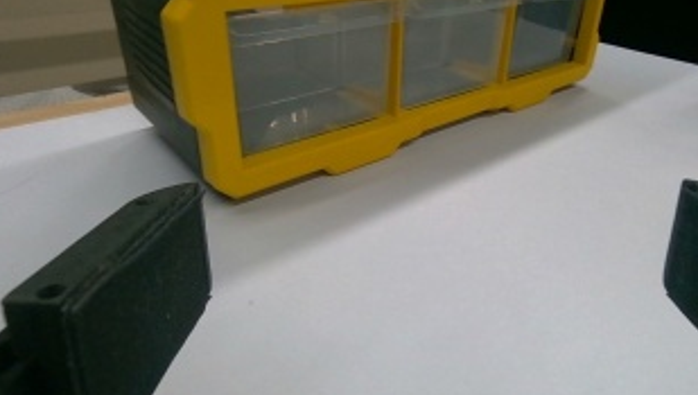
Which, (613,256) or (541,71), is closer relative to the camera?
(613,256)

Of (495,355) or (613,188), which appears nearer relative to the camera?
(495,355)

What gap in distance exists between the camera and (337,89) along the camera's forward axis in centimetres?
30.3

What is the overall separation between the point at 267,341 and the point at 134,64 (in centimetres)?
21.8

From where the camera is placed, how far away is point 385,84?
32.6 cm

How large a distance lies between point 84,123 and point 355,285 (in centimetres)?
27.6

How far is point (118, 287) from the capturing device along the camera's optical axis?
70 millimetres

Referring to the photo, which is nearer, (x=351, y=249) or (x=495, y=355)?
(x=495, y=355)

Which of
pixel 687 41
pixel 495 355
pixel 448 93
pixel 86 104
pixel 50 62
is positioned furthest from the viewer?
pixel 50 62

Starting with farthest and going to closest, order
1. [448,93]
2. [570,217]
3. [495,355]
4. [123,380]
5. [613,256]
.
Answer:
[448,93] → [570,217] → [613,256] → [495,355] → [123,380]

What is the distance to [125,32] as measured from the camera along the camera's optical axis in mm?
318

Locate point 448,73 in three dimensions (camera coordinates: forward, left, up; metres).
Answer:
(0.365, -0.076, 0.095)

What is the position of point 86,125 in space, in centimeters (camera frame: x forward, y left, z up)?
(38.3, 19.9, 5.6)

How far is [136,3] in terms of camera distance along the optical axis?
0.281m

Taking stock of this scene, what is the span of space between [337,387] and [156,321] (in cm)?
12.0

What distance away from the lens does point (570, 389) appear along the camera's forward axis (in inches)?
7.15

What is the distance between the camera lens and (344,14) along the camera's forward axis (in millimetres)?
271

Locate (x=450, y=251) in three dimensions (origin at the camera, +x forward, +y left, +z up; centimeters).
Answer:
(25.3, -5.3, -2.8)

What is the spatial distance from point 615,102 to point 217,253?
1.261 feet

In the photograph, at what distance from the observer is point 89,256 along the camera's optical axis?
0.071 m

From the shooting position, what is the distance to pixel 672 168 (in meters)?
0.331

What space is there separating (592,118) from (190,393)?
14.79 inches

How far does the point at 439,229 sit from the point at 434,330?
0.244 feet
